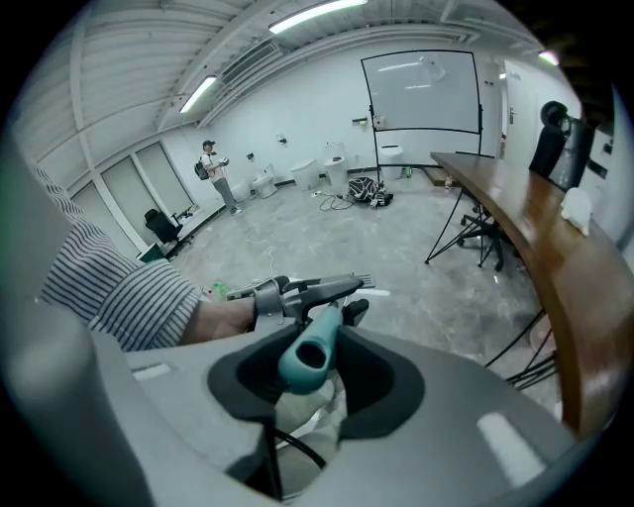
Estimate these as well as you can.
Depth to the spot at column 239, row 250, please. [meters] Just the number.
=> 1.86
The spot at column 304, row 311 is less than 0.4 m from camera, true?
=> yes
Estimate the true distance between the spot at column 454, row 268 and the spot at column 304, row 311. [meters] Just the number.
=> 1.20
How far off is the spot at column 377, row 134 from the spot at column 346, row 222? [meters] Just the number.
=> 2.21
Work out how far the spot at column 247, row 211 is from the camera's viewpoint. [meters] Just the number.
=> 3.03
farther from camera: the spot at column 377, row 134 or the spot at column 346, row 222?
=> spot at column 377, row 134
please estimate depth for the spot at column 362, row 148
[meters] Just the number.
=> 2.63
